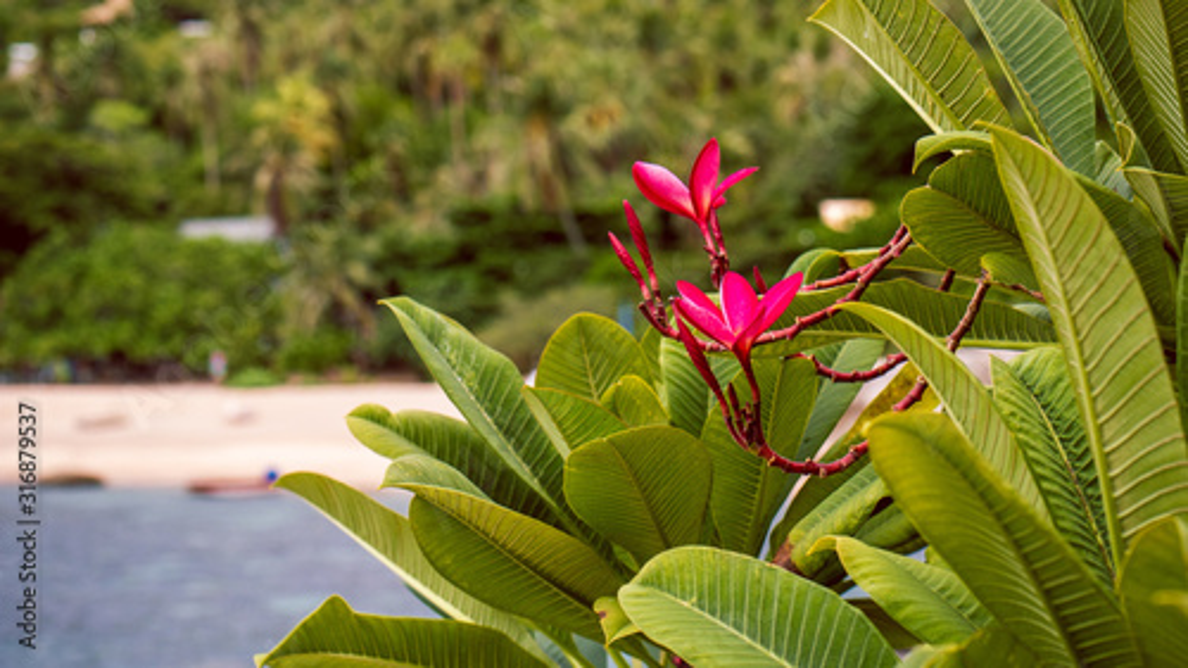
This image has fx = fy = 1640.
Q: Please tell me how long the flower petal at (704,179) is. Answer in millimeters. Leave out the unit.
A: 45
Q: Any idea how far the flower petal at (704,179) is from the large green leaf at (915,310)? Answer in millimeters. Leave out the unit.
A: 154
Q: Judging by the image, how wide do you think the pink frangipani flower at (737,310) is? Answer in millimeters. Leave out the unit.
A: 59
